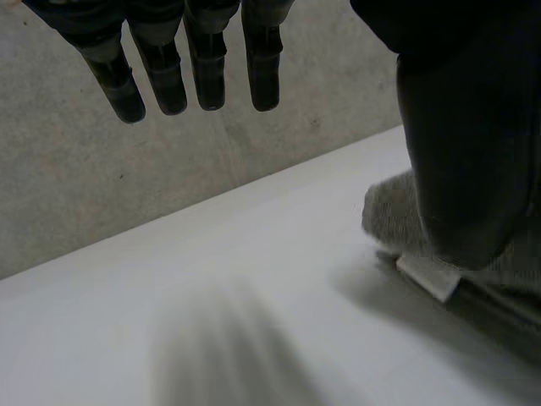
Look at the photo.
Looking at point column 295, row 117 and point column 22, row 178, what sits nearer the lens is point column 22, row 178.
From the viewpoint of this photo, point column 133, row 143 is 61.9 cm away.
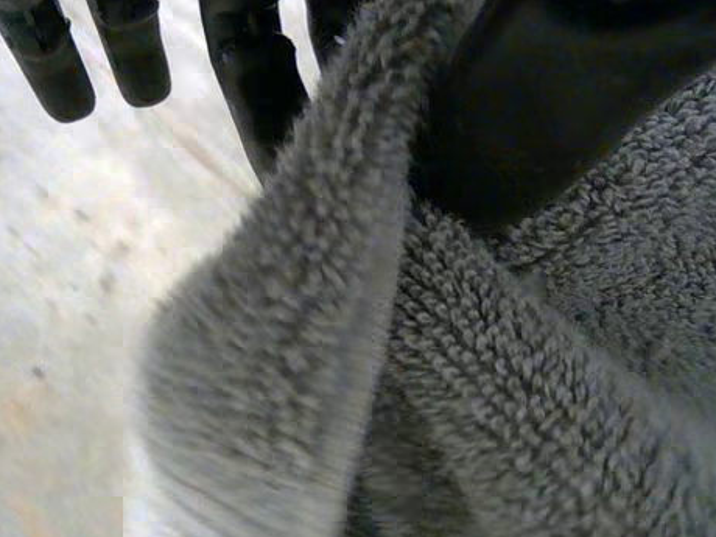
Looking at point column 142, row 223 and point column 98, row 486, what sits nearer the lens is point column 98, row 486.
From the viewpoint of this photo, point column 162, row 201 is 63.7 cm away.
